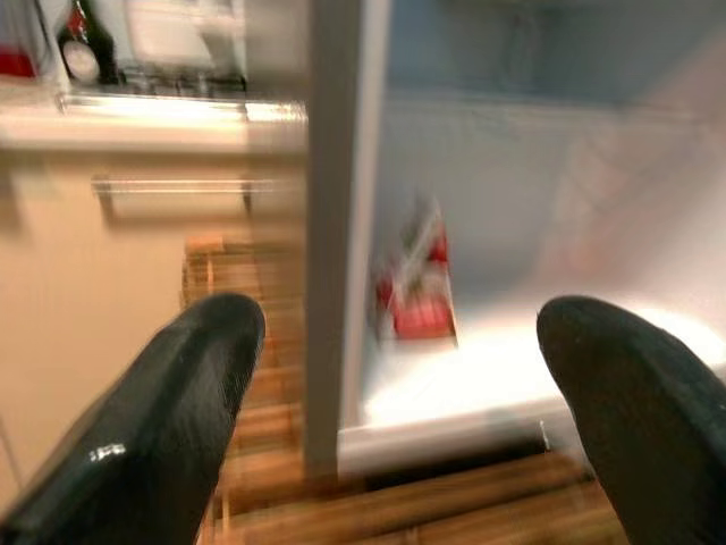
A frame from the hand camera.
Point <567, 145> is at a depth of 48 cm.
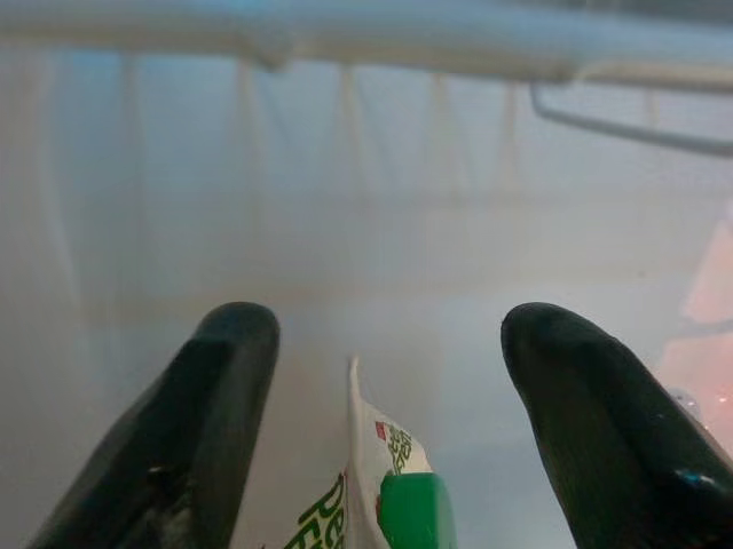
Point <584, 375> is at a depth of 7 cm.
